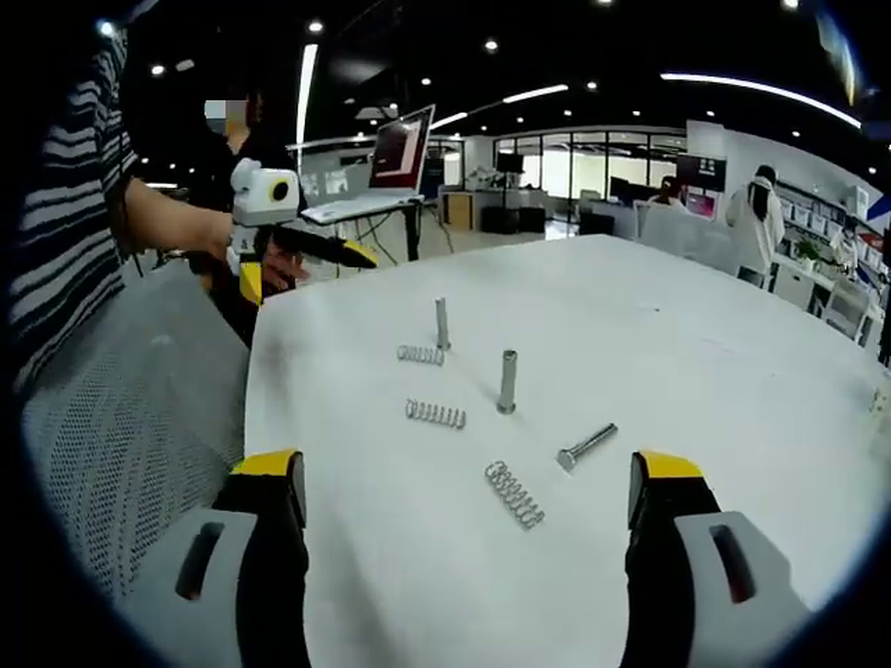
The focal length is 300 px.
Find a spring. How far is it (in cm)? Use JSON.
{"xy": [435, 414], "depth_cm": 26.3}
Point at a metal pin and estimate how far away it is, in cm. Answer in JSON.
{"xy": [506, 369], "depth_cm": 24.6}
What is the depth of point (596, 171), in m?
4.538
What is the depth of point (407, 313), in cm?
46.3
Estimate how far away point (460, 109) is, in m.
4.647
